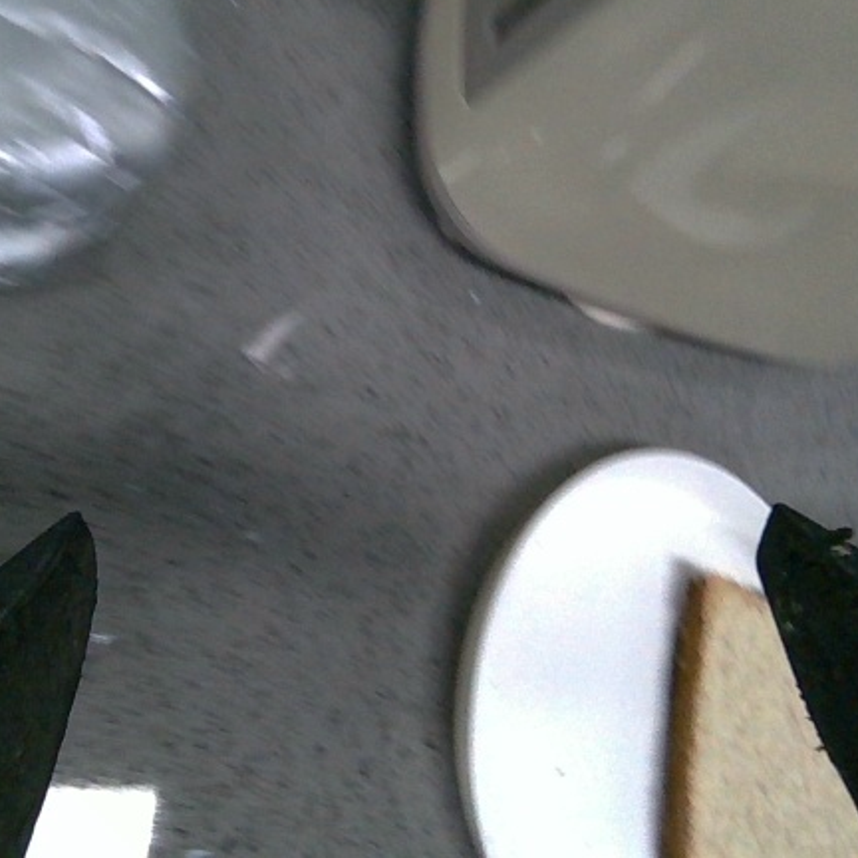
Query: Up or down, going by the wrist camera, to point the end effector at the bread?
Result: down
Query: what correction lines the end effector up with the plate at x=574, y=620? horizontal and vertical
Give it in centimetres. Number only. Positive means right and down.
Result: (7, 14)
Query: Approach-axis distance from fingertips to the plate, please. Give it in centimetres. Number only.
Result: 12
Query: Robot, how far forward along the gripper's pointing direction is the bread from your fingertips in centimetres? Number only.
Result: 9
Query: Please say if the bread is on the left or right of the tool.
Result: right
